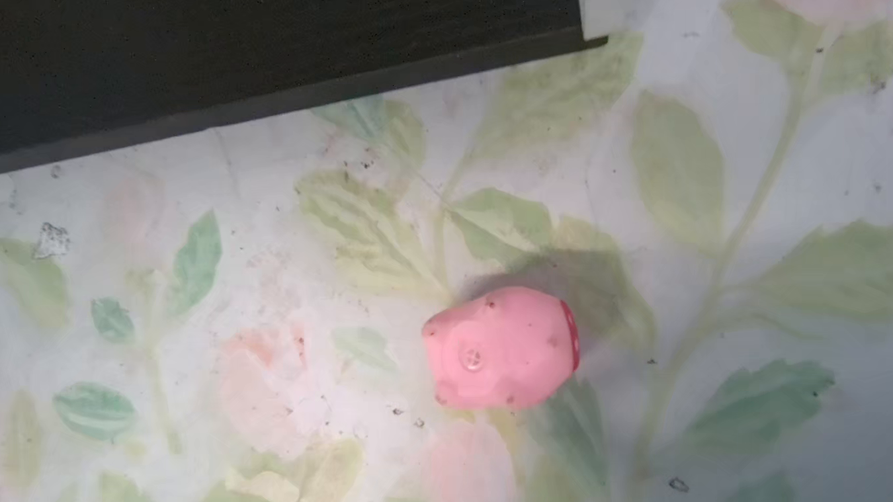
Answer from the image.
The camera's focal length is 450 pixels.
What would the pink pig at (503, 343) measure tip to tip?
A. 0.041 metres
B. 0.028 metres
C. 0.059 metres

A.

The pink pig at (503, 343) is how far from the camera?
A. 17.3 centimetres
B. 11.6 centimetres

B.

